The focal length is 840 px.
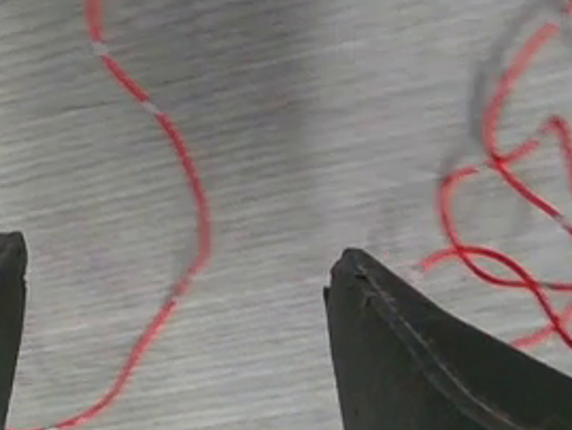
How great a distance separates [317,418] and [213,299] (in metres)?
0.04

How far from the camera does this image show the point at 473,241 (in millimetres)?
195

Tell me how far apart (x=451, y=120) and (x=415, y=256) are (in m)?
0.03

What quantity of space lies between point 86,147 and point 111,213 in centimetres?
1.7

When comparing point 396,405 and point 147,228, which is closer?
point 396,405

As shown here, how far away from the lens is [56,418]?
213mm

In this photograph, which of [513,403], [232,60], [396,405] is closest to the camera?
[513,403]

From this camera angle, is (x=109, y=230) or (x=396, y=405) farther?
(x=109, y=230)

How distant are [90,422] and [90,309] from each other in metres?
0.03

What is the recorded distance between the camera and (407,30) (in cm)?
17.4

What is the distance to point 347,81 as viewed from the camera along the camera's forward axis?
178 mm

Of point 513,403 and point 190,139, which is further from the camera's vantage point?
point 190,139

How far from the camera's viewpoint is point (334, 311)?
14.5cm

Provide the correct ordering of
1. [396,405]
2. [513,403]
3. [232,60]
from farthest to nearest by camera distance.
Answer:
[232,60], [396,405], [513,403]

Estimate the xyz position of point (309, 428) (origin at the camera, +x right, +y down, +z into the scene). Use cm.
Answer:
(0.5, 5.4, 21.6)

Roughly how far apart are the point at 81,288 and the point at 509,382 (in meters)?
0.13

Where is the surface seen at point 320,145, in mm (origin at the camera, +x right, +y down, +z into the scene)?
(7, -15, 184)

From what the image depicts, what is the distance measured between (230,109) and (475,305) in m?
0.07

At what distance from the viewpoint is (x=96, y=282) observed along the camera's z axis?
0.20 m

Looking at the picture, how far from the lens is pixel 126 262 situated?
195 mm

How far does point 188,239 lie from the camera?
7.58 inches

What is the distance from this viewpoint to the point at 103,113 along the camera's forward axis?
17.9 cm

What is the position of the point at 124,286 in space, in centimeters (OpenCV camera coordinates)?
(-3.9, 1.7, 19.7)
